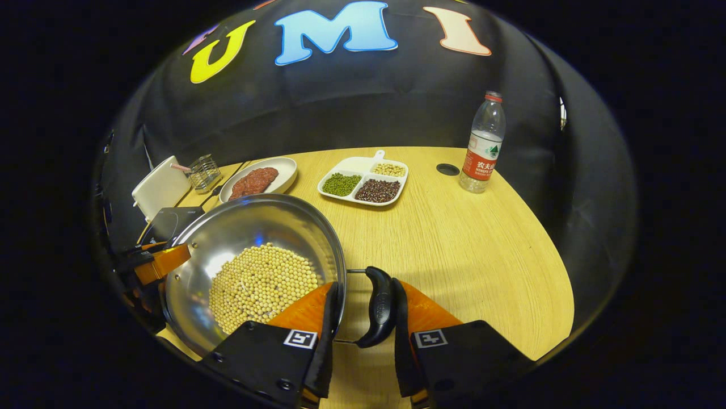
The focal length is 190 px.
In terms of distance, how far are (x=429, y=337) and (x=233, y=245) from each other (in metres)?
0.289

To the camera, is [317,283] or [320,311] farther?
[317,283]

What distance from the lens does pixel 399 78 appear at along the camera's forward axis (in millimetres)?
380

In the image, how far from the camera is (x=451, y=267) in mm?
206

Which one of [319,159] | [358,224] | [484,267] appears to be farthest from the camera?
[319,159]

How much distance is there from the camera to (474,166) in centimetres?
28.7

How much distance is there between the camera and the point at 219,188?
0.376m

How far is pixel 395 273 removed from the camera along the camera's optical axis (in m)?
0.211

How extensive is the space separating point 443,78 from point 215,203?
0.743 metres

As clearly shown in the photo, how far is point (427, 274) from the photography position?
8.02 inches

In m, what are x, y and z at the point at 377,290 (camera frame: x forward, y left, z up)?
(0.119, -0.009, -0.066)

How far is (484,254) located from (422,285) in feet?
0.348

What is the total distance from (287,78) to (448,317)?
658 millimetres

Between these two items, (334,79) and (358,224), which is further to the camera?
(334,79)

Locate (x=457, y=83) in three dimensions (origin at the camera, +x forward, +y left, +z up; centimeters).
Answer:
(35.9, -27.4, 42.0)

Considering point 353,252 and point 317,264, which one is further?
point 353,252

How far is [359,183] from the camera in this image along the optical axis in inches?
13.62

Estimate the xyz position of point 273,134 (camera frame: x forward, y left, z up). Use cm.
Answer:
(51.8, 30.9, 28.6)

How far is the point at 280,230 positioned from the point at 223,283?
13.5 cm

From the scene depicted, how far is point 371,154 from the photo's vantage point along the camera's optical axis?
49.5 cm

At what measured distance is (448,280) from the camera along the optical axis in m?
0.192

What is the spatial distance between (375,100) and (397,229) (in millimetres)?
424

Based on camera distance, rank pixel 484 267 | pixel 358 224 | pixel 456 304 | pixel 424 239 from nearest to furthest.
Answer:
pixel 456 304
pixel 484 267
pixel 424 239
pixel 358 224
